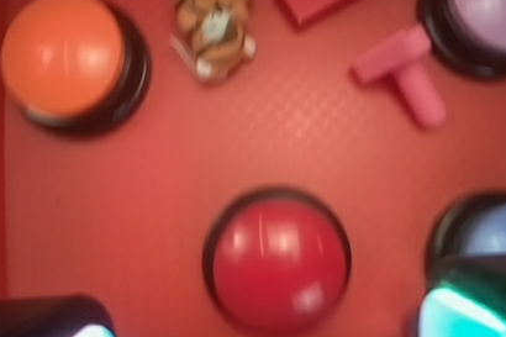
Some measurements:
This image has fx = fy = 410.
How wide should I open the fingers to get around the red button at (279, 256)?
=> It's about 7.7 cm across.
